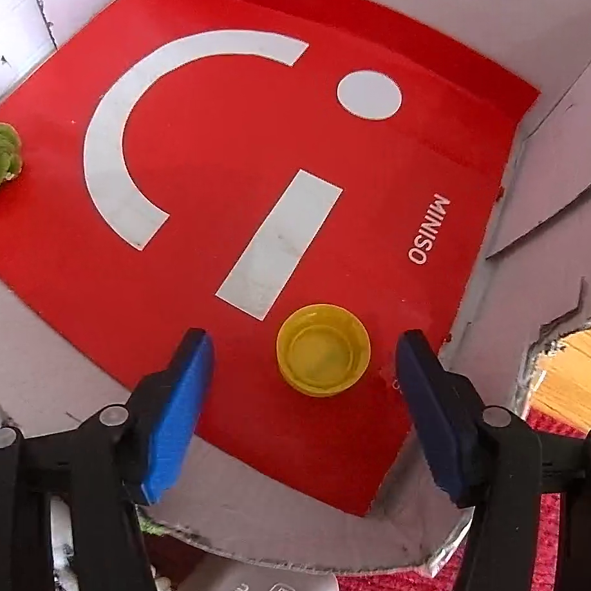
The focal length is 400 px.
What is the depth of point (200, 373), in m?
0.11
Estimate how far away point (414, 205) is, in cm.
16.5
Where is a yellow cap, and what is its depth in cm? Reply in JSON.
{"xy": [324, 349], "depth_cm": 13.6}
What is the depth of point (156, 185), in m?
0.16
